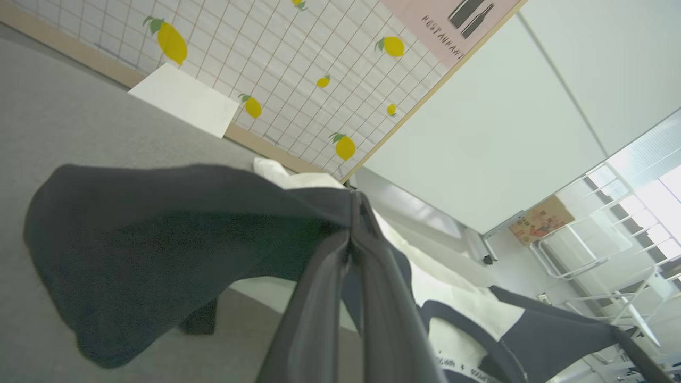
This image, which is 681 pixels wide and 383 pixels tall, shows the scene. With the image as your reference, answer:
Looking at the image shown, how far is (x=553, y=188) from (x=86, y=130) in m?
1.783

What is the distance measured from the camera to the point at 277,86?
758mm

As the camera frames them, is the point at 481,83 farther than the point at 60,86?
Yes

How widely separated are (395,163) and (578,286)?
2749mm

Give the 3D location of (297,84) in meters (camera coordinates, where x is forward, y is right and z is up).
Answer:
(0.756, -0.117, 0.282)

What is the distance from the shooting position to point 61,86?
255mm

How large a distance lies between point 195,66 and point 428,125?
0.835 meters

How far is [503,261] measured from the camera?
179.2 centimetres

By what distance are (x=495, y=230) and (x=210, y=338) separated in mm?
1740

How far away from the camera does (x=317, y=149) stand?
90.9 cm

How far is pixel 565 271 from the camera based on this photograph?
2588mm

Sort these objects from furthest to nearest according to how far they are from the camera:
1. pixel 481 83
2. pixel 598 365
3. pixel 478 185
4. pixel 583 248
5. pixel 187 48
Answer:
pixel 583 248
pixel 598 365
pixel 478 185
pixel 481 83
pixel 187 48

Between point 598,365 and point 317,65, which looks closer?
point 317,65

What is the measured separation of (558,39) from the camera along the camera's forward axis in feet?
2.744

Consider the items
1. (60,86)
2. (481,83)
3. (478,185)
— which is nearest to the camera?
(60,86)

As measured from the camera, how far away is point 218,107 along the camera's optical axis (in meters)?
0.721

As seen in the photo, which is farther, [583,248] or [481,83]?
[583,248]

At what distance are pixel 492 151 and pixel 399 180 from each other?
428mm

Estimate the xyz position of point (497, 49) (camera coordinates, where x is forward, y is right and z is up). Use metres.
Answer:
(0.859, 0.533, 0.446)

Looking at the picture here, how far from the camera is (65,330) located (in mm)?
150

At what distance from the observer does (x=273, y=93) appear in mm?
768

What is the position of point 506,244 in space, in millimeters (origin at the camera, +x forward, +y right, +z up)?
(2100, 1368, -511)

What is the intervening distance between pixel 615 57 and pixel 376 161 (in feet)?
3.113
